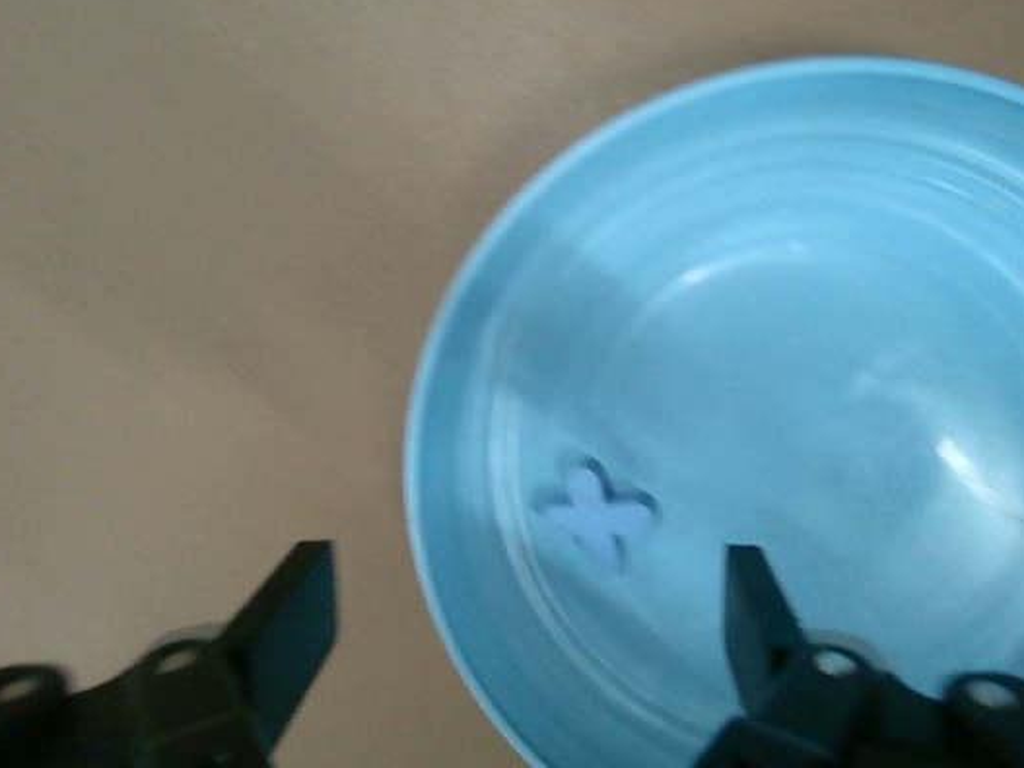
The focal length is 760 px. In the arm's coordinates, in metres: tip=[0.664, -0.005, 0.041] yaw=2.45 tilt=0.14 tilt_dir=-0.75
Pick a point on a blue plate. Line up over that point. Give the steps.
Blue plate: pixel (848, 315)
Where the gripper would land: (557, 530)
Error right in the image ≈ 0.075 m
Error up in the image ≈ 0.057 m
Image right, in the arm's axes = (cos(yaw), sin(yaw)) = (cos(2.45), sin(2.45)) = (-0.770, 0.638)
Image up, in the arm's axes = (-sin(yaw), cos(yaw)) = (-0.638, -0.770)
Move = error right × image right + error up × image up = 0.075 × (-0.770, 0.638) + 0.057 × (-0.638, -0.770) = (-0.094, 0.004) m
New position = tip + move = (0.664, -0.005) + (-0.094, 0.004) = (0.570, -0.001) m
Distance to move = √((-0.094)² + 0.004²) = 0.094 m
Lined up already (within 0.02 m)? 0.094 ≥ 0.02, so no
